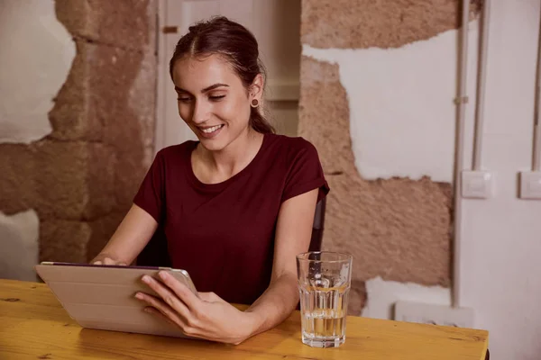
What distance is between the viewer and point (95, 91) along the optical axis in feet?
7.48

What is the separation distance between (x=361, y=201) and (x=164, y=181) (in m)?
0.74

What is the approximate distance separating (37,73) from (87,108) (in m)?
0.26

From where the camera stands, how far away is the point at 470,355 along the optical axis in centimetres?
89

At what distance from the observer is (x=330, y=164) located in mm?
2045

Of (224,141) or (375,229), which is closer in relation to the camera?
(224,141)

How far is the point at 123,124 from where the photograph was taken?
2471 millimetres

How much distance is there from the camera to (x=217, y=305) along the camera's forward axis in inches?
35.7

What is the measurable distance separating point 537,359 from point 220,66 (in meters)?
1.35

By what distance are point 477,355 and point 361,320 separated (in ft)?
0.74

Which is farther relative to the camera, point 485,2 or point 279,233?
point 485,2

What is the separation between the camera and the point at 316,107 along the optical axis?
2043mm

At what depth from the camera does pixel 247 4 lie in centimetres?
247

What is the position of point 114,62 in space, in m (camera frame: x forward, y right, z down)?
(2.38, -0.62, -0.47)

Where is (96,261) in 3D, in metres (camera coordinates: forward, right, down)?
(1.31, -0.38, 0.18)

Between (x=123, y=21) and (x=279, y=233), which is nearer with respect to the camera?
(x=279, y=233)

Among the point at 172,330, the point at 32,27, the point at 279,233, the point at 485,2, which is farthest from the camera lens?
the point at 32,27

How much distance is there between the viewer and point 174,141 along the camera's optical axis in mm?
2652

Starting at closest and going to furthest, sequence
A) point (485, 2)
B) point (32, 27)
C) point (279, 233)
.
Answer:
point (279, 233), point (485, 2), point (32, 27)

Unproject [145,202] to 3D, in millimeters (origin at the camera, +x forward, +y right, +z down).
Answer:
(1544, -322, 59)

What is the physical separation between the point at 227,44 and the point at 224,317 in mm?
756

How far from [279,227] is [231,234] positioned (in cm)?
13

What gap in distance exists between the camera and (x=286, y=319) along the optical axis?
42.8 inches
